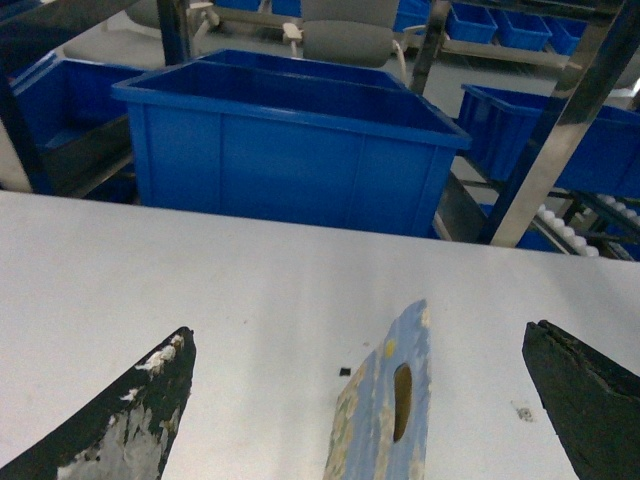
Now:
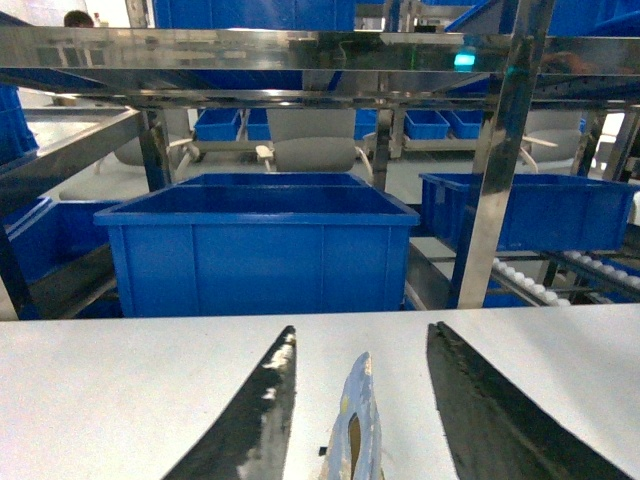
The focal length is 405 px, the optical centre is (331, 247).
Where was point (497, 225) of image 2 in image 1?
[560, 164]
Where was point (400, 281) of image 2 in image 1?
[434, 206]
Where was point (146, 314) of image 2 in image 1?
[164, 203]
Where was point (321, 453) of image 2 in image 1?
[342, 374]
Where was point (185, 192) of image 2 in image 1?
[209, 71]
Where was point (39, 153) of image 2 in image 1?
[43, 0]
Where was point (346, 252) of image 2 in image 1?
[384, 167]
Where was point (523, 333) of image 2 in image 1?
[555, 281]
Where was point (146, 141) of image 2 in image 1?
[164, 1]
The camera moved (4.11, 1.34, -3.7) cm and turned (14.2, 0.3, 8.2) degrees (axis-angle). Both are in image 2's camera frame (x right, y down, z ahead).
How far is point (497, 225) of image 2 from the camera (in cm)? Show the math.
Same point in image 1: (560, 164)
Lens distortion: small
Corrected for the turn = (560, 164) rotated by (-14.2, -0.3, -8.2) degrees = (544, 235)
Parallax in x = 544 - 497 = 47 px
Pixels from centre = 544 - 331 = 213 px
Depth = (focal length · move right - pixels from centre · move ahead) / parallax = (405 · 4.11 - 213 · (-3.7)) / 47 = (1664.55 - (-788.1)) / 47 = 2452.65 / 47 = 52.2 cm
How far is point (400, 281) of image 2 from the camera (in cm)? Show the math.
Same point in image 1: (434, 206)
Lens distortion: small
Corrected for the turn = (434, 206) rotated by (-14.2, -0.3, -8.2) degrees = (432, 292)
Parallax in x = 432 - 400 = 32 px
Pixels from centre = 432 - 331 = 101 px
Depth = (focal length · move right - pixels from centre · move ahead) / parallax = (405 · 4.11 - 101 · (-3.7)) / 32 = (1664.55 - (-373.7)) / 32 = 2038.25 / 32 = 63.7 cm
